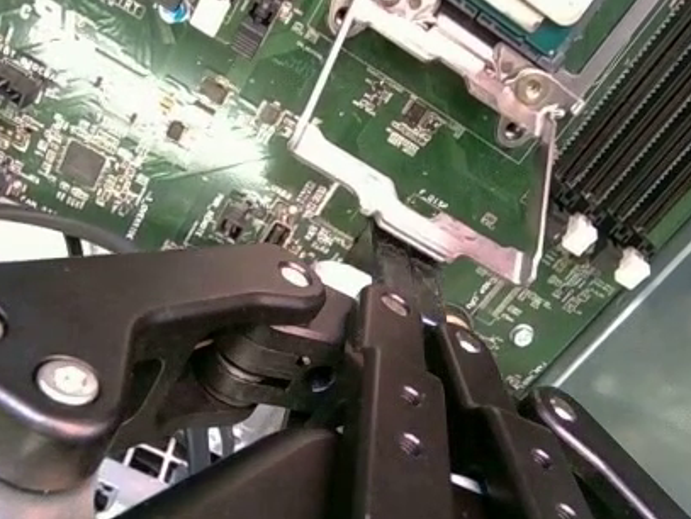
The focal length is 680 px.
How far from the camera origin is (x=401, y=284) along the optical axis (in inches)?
5.73

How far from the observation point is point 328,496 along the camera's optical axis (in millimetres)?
77

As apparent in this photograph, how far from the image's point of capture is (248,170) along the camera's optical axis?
19.9 centimetres

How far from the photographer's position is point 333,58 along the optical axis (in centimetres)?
18.2

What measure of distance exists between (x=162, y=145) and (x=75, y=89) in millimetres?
27

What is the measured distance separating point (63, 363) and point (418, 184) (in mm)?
144

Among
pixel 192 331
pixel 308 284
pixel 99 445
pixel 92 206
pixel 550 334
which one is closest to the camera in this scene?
pixel 99 445

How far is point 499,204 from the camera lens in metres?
0.204

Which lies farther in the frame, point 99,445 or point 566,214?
point 566,214

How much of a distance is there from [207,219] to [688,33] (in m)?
0.142

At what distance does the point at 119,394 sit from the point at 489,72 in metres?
0.142

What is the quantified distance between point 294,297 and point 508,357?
135mm

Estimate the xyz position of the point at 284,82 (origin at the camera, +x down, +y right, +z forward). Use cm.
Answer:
(-4.8, -1.7, 18.8)

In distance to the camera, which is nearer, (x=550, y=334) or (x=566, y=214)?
(x=566, y=214)

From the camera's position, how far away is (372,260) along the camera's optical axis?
0.153m

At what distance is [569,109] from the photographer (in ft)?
0.614

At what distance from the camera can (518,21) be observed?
17.5cm

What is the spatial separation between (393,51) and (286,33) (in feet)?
0.094

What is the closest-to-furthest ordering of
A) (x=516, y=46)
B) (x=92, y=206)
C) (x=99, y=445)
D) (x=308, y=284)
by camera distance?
(x=99, y=445)
(x=308, y=284)
(x=516, y=46)
(x=92, y=206)

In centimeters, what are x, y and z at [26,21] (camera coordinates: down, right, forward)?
(-6.3, -8.4, 18.0)

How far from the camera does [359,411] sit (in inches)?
3.42

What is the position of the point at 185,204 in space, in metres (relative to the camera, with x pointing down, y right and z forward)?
(-0.016, -0.048, 0.204)

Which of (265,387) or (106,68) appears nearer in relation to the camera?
(265,387)
